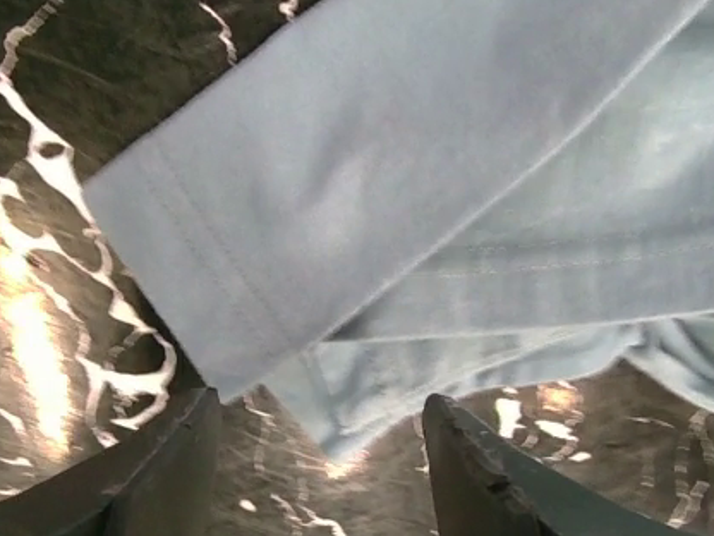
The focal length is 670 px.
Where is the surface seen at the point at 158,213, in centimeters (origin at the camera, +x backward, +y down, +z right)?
(-17.7, -1.4, -5.3)

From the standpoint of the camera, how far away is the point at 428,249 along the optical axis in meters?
0.18

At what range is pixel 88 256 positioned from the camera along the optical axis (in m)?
0.18

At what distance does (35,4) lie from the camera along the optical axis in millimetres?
172

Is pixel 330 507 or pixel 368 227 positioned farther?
pixel 330 507

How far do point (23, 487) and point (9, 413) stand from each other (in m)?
0.02

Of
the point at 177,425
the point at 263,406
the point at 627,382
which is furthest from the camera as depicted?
the point at 627,382

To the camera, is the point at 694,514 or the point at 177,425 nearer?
the point at 177,425

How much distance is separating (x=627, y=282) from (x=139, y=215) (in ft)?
0.42

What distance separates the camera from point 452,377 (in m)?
0.20

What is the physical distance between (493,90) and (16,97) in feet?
0.40

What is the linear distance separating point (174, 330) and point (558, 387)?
13.4 centimetres

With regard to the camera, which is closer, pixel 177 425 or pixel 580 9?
pixel 177 425

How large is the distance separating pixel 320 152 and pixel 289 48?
28 mm

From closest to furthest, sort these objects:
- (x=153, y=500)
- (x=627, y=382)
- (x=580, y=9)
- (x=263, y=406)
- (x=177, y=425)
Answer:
(x=153, y=500), (x=177, y=425), (x=580, y=9), (x=263, y=406), (x=627, y=382)

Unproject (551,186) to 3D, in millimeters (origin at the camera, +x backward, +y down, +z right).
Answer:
(-179, -21, 51)

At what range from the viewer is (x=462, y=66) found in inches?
6.94

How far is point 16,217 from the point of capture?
0.584 feet

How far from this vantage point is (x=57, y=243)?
0.596 feet

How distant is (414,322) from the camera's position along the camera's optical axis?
0.18m

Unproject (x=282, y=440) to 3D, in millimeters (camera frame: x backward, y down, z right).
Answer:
(-208, 55, -24)

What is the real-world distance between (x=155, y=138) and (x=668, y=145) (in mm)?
132

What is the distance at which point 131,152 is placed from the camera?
6.93 inches
